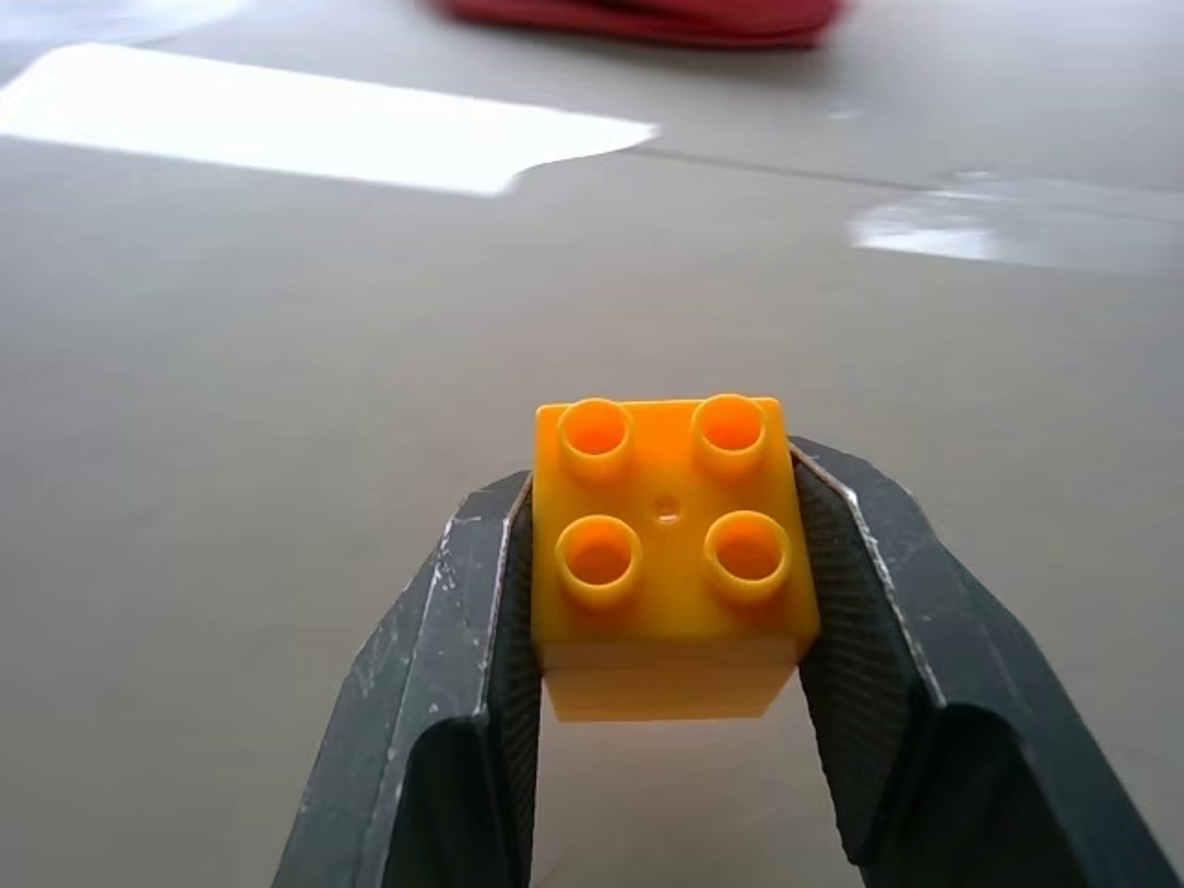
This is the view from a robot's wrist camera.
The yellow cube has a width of 3.1cm.
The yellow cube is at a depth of 8.2cm.
